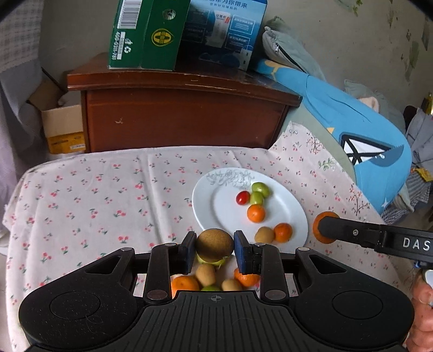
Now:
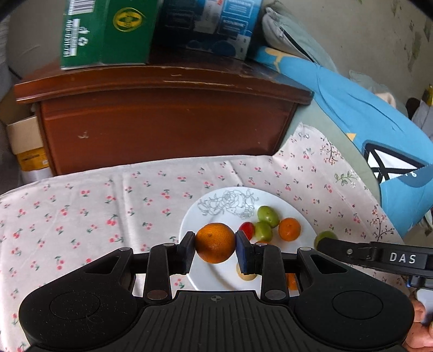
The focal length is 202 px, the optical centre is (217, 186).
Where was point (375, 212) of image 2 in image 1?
[352, 190]
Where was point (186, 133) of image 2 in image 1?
[199, 125]
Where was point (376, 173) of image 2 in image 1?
[351, 158]
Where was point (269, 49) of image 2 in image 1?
[268, 62]
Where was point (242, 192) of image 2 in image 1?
[241, 171]
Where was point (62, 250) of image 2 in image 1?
[96, 205]
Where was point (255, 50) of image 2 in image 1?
[256, 62]
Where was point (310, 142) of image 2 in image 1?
[298, 137]
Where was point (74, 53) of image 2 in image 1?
[119, 57]
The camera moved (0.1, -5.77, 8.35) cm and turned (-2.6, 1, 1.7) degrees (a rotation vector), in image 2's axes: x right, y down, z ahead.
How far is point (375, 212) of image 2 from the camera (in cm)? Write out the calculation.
In image 1: (352, 190)
Lens distortion: too large to triangulate
Estimated depth ~ 25.3 cm
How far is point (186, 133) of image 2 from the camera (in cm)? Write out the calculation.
In image 1: (199, 125)
Lens distortion: small
With the camera's turn undone = (199, 125) rotated by (2.6, -1, -1.7) degrees = (193, 115)
Parallax in y = 115 - 133 = -18 px
Pixels from centre = 115 - 186 = -71 px
Depth = (focal length * move down - pixels from centre * move ahead) / parallax = (202 * (-5.77) - (-71) * 8.35) / (-18) = (-1165.54 - (-592.85)) / (-18) = -572.69 / (-18) = 31.8 cm
